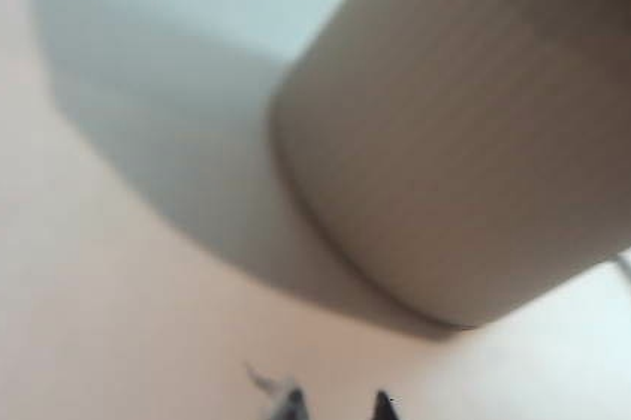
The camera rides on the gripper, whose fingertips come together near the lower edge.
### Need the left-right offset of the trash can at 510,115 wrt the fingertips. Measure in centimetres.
Maybe 4.9 cm to the right.

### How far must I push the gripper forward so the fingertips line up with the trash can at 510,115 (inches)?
Roughly 6.6 in ahead of the tips.

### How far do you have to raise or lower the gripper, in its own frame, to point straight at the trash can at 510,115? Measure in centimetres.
Move 3.6 cm down.

